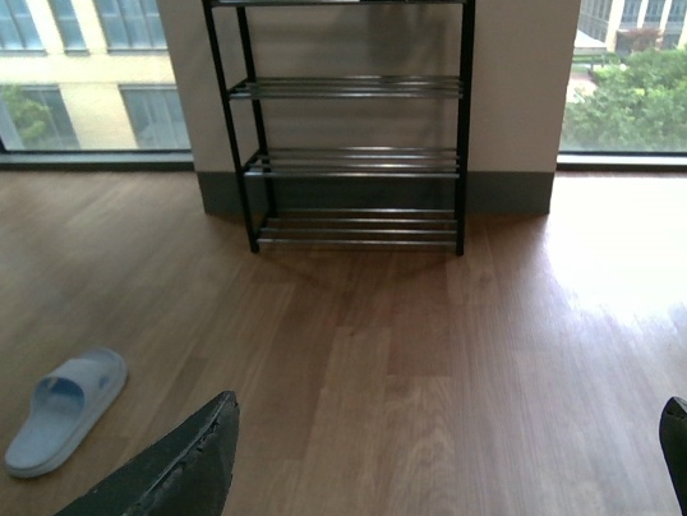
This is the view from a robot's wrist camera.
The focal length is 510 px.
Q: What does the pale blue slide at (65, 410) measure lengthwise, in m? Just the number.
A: 0.226
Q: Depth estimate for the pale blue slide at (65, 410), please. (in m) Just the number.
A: 0.762
